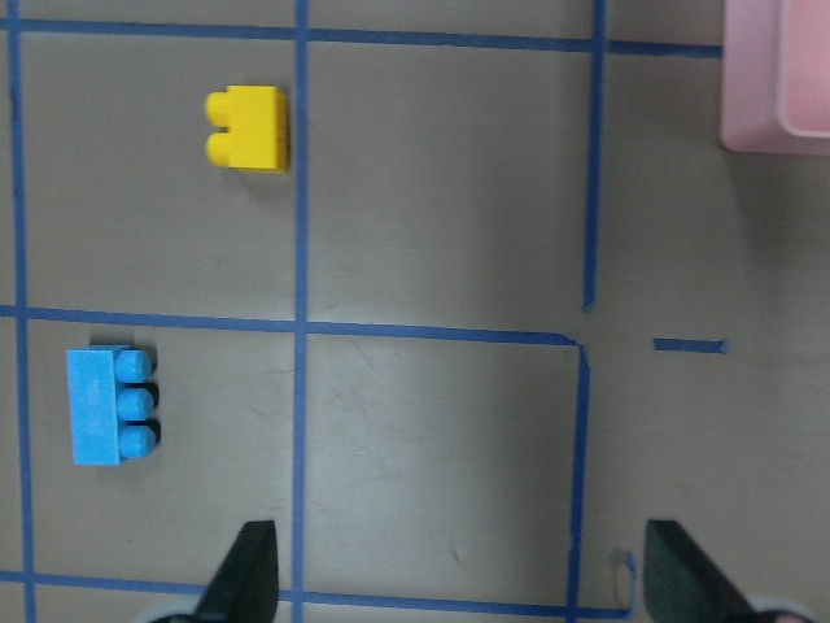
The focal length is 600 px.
Query: Suppose the yellow block at pixel column 252, row 113 gets bumped rightward in the photo. Does that move it toward the centre? Answer in JSON.
Result: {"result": "yes"}
Query: Would moving the gripper left in the camera's view bring it closer to the yellow block at pixel column 252, row 113? Answer in JSON.
Result: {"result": "yes"}
Query: After rotating the image 180 degrees, would the blue block at pixel column 101, row 373 be shown lower than the yellow block at pixel column 252, row 113? Answer in JSON.
Result: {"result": "no"}
